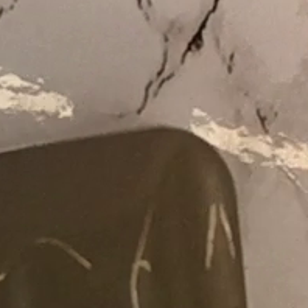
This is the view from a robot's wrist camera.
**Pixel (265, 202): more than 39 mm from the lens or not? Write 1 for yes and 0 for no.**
1

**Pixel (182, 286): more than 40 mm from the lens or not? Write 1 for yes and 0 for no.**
1

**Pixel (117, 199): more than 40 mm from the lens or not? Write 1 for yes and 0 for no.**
1

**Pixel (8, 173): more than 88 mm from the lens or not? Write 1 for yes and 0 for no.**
0

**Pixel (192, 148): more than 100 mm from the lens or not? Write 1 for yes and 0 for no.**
0

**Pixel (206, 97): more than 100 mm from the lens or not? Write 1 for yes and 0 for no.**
0

